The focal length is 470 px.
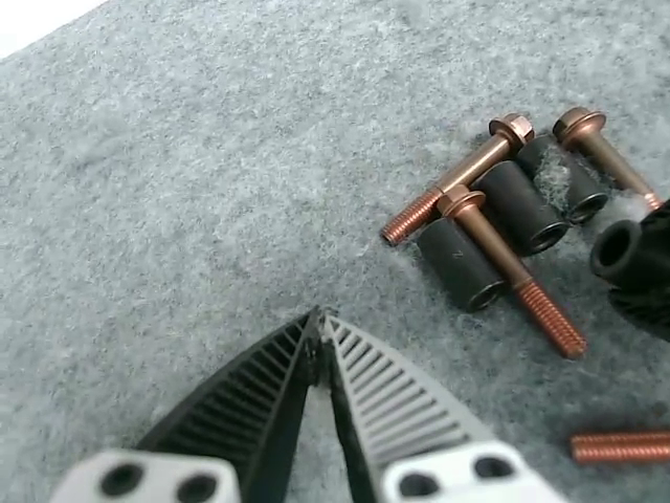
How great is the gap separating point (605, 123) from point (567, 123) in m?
0.023

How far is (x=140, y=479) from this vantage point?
7.3 centimetres

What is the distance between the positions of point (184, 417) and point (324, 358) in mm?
40

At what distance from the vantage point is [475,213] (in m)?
0.184

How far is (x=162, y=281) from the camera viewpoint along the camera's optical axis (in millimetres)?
225

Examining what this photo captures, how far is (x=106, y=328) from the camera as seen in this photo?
22.2 centimetres

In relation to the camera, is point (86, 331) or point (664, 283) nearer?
point (664, 283)

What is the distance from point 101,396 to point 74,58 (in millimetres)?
271

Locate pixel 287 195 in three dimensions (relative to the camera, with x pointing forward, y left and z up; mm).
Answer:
(229, 23, 27)

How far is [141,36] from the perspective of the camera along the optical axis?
340mm

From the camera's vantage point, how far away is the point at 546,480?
5.74 inches

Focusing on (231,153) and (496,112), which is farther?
(231,153)

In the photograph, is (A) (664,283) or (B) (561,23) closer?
(A) (664,283)

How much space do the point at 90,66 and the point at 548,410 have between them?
14.14 inches

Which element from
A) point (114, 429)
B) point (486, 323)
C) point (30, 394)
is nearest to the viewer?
point (486, 323)

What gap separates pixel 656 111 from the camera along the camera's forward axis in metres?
0.195

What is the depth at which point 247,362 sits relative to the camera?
11.0cm

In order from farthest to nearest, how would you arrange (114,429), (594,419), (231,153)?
(231,153)
(114,429)
(594,419)

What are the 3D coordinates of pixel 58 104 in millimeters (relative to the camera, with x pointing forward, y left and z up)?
(329, 192, 103)

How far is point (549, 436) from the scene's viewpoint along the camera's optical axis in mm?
151

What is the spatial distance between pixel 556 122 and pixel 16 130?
0.341 m

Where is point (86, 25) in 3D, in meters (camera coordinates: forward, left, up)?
(0.371, 0.195, 0.178)

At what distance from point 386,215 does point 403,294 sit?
0.039 m
